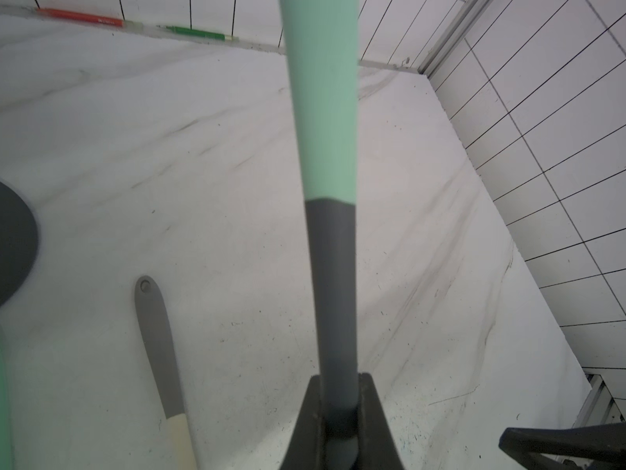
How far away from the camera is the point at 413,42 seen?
52.8cm

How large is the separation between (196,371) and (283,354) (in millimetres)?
77

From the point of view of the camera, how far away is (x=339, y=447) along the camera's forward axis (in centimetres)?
7.1

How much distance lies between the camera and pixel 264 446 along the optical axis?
0.239m

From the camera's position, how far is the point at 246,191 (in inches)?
12.57

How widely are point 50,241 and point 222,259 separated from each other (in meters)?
0.129

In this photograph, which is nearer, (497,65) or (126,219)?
(126,219)

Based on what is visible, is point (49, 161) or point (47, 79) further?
point (47, 79)

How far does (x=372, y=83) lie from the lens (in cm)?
49.5

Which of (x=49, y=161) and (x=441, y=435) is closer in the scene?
(x=49, y=161)

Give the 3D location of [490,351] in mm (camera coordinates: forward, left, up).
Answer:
(374, -270, -165)

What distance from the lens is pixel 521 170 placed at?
19.17 inches

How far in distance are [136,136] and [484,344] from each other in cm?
51.5

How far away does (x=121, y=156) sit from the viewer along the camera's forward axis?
28.3 centimetres

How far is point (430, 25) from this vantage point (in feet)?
1.658

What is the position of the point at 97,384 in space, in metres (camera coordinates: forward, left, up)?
(0.218, 0.161, -0.106)

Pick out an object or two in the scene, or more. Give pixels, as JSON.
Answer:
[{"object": "grey shaft", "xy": [333, 284]}]

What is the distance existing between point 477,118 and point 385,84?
0.221 m
